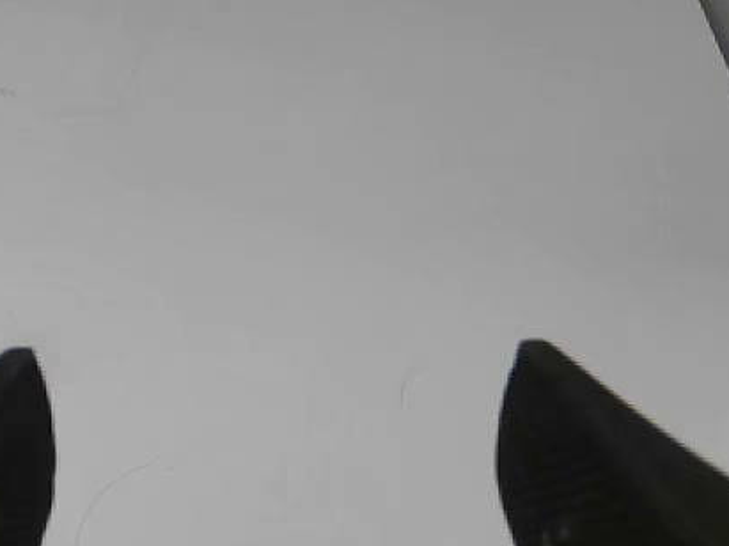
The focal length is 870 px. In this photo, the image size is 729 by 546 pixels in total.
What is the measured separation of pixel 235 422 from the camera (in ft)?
1.16

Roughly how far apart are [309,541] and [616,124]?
0.28 meters

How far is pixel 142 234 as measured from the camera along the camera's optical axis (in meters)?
0.40

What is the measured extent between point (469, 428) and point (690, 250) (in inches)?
6.09

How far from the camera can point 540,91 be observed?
19.31 inches

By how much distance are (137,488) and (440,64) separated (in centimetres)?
28.7

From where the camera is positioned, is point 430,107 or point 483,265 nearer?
point 483,265

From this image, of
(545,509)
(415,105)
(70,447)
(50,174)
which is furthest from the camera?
(415,105)

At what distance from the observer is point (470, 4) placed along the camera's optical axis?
52.6cm

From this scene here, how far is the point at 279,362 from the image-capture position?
0.37 metres

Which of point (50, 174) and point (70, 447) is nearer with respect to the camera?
point (70, 447)

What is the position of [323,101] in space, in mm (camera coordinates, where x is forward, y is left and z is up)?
(464, 22, 92)

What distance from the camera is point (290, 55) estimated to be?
1.575 ft

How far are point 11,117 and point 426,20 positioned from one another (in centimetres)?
24.2

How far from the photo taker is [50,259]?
1.257 feet

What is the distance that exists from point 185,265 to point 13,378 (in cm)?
29.2

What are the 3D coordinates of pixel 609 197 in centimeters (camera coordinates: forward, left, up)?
(45.2, -12.3, 3.8)

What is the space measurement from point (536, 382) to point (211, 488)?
25.1cm

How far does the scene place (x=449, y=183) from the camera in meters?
0.44

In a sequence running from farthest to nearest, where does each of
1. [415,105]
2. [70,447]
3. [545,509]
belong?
[415,105]
[70,447]
[545,509]

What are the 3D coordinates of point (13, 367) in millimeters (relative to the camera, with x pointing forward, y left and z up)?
(107, 44, -12)

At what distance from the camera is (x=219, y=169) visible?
42.7 cm
